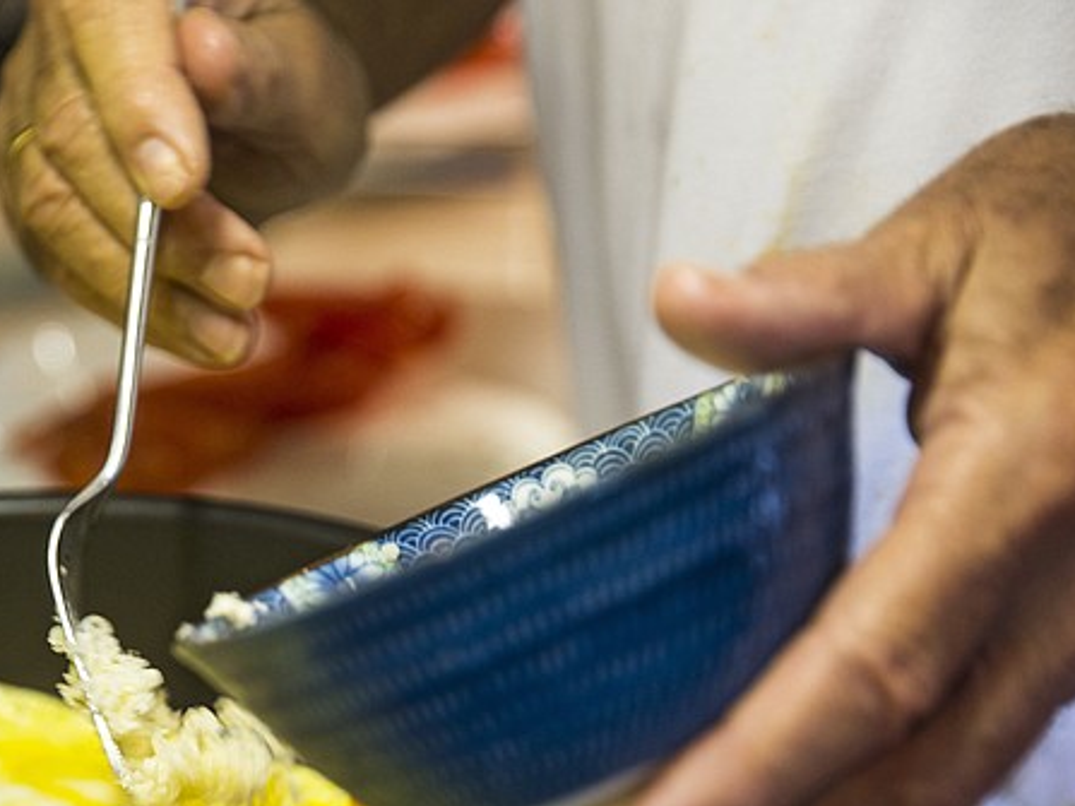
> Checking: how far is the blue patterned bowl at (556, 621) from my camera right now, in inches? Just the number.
20.7
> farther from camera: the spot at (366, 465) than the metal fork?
Yes
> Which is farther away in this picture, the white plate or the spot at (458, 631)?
white plate
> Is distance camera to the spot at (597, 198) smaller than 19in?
No
